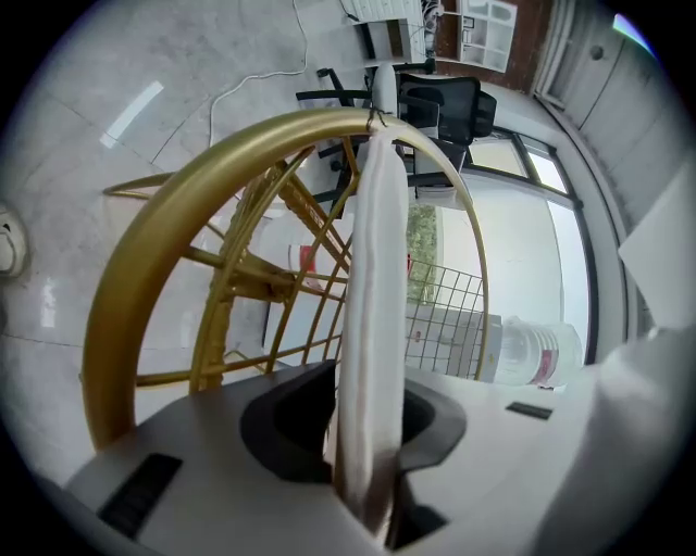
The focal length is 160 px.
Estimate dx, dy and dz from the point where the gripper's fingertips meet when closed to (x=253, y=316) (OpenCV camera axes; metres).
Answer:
(-0.332, 0.083, 0.407)

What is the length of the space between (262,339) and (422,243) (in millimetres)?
1226

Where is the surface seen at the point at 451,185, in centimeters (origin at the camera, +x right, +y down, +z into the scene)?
(28.5, -25.2, 36.4)

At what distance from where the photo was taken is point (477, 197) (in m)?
1.137

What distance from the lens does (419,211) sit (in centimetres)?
126.8

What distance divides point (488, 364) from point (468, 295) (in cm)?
80.7

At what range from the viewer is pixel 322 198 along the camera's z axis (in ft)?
1.769

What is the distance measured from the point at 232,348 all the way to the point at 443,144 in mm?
795

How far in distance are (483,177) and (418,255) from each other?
1080mm

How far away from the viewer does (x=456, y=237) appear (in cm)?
111.7

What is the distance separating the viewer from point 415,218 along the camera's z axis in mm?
1264

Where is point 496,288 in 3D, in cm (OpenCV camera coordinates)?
(108.7, 7.9, 94.4)

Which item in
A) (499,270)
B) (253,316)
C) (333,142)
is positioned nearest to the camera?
(253,316)

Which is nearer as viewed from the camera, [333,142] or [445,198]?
[445,198]

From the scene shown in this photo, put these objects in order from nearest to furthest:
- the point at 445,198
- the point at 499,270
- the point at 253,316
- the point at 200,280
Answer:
the point at 200,280, the point at 445,198, the point at 253,316, the point at 499,270

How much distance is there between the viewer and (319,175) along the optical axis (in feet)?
2.658

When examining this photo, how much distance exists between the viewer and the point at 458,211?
1.155m

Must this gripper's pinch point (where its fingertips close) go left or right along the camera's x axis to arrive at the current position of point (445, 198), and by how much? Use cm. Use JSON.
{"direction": "right", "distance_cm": 28.9}

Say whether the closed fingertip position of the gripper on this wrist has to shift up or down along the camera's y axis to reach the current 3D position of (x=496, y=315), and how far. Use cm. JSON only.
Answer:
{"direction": "down", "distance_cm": 5.7}

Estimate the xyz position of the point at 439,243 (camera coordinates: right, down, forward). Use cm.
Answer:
(71.3, -25.9, 114.2)

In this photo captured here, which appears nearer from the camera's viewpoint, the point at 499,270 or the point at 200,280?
the point at 200,280

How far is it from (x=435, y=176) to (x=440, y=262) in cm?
89.0

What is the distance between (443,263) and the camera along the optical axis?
110.2cm

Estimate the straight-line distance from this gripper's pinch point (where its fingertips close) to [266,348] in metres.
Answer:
0.559

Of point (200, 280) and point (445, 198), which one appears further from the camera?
point (445, 198)

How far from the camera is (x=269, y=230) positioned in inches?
20.88

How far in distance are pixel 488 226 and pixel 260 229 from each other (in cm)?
157.4
